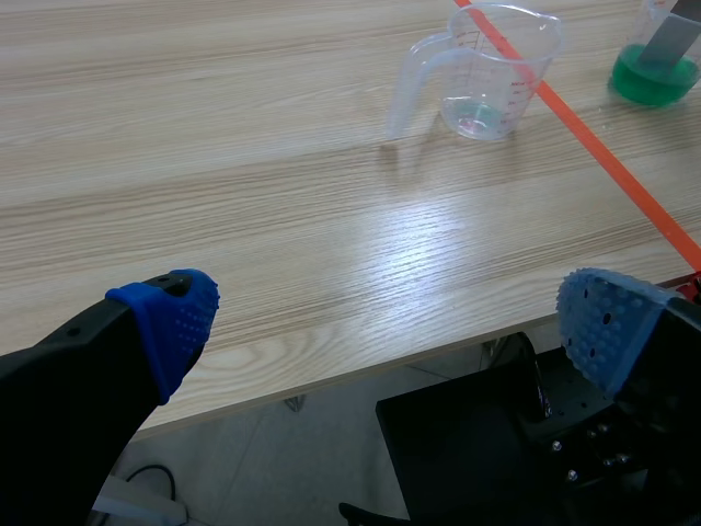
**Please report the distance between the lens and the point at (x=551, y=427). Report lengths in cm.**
The depth is 46.5 centimeters.

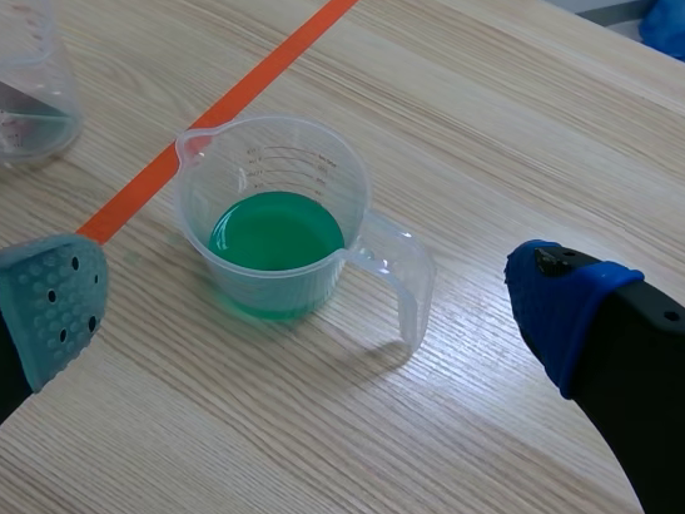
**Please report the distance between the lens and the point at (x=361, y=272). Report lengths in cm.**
The depth is 31.1 centimeters.

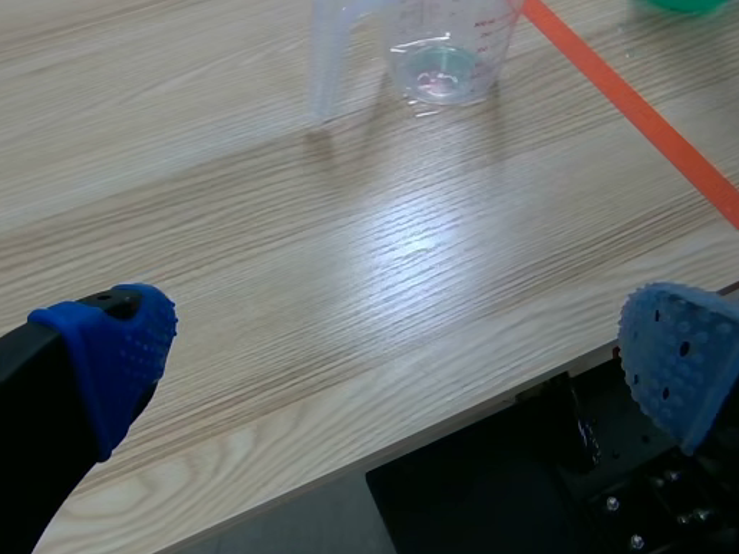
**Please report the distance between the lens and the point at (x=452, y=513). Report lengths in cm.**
The depth is 45.7 centimeters.

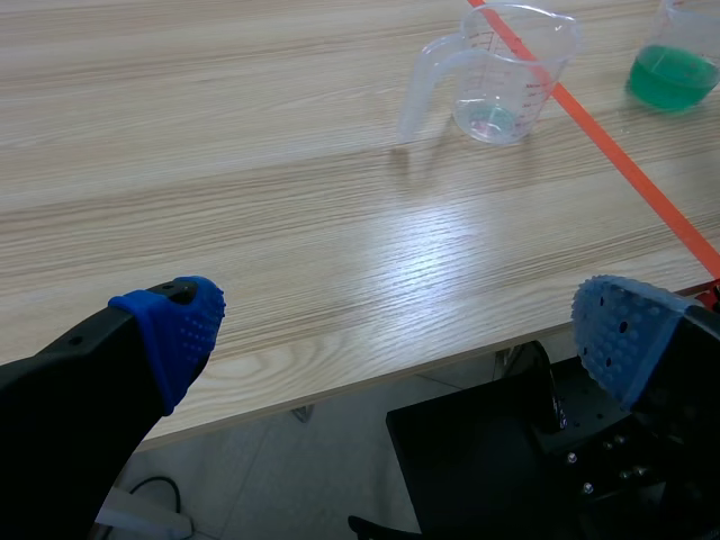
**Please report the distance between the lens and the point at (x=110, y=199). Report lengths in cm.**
The depth is 34.1 centimeters.

